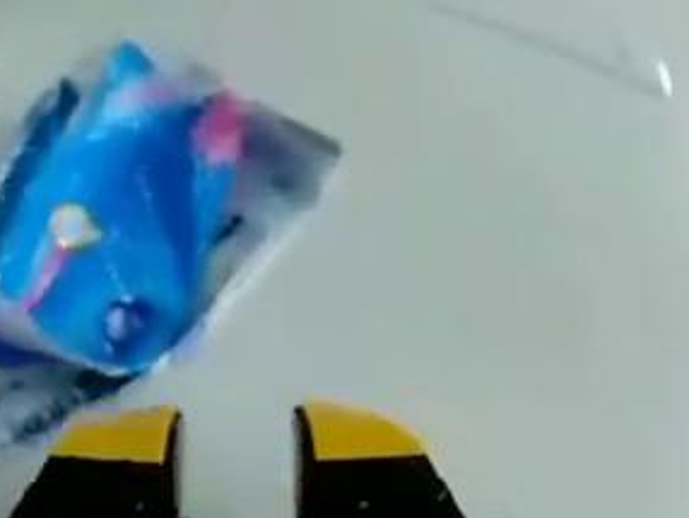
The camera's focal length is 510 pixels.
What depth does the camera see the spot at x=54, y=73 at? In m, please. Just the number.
0.254
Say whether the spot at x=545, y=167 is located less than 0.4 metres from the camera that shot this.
Yep
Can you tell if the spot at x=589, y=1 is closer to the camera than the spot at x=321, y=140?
Nope
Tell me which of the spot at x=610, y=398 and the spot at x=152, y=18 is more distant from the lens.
spot at x=152, y=18
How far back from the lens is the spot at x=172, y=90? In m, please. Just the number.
0.202
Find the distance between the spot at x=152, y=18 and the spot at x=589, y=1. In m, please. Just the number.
0.380
